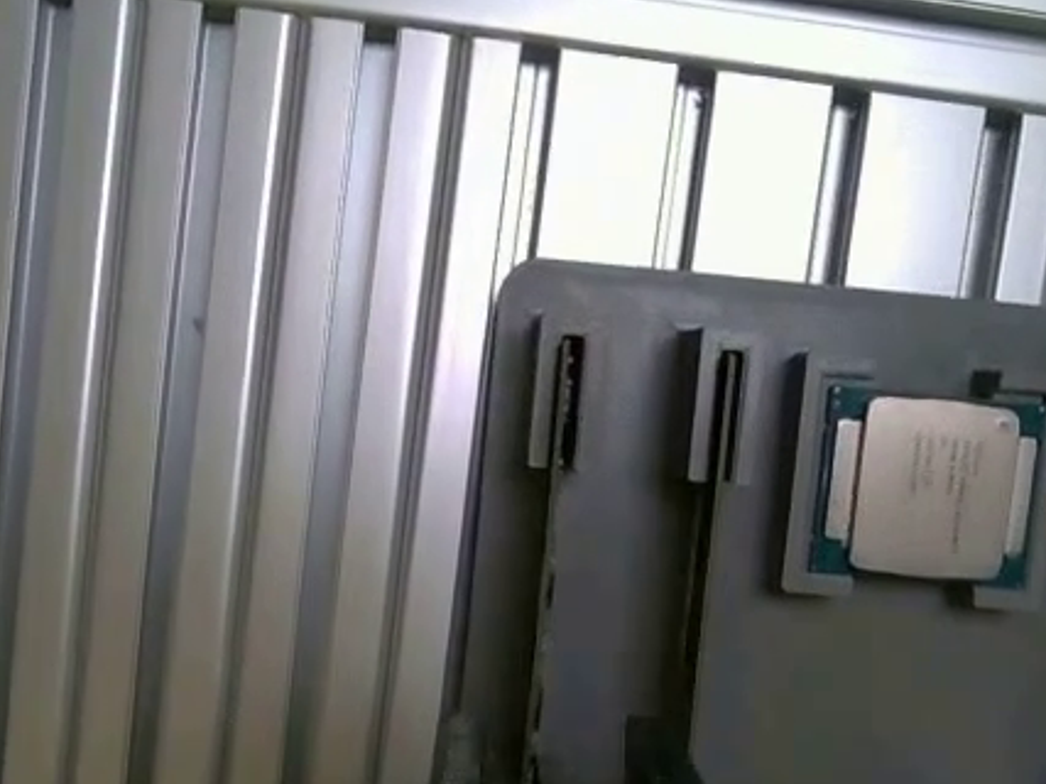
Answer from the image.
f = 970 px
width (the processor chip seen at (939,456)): 4 centimetres
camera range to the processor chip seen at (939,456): 23 centimetres
